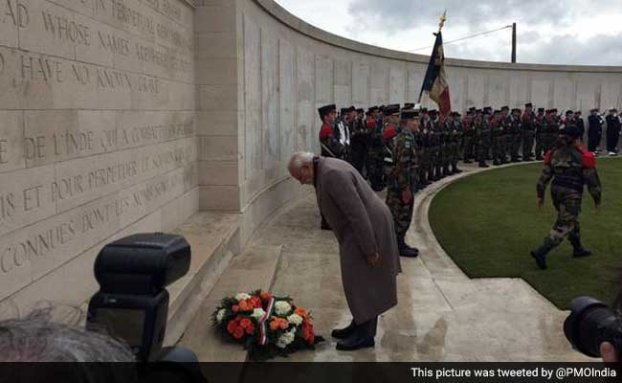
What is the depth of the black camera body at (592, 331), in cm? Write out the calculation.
Endpoints: (591, 297), (591, 357)
Physical span ≈ 17.1 cm
Span in the image = 357 - 297 = 60 px
Focal length ≈ 590 px
Distance = focal length · physical span / span in the image = 590 · 17.1 / 60 = 168.2 cm
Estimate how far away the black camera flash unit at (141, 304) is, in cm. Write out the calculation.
Endpoints: (143, 232), (143, 361)
Physical span ≈ 31.4 cm
Span in the image = 361 - 232 = 129 px
Distance = focal length · physical span / span in the image = 590 · 31.4 / 129 = 143.6 cm
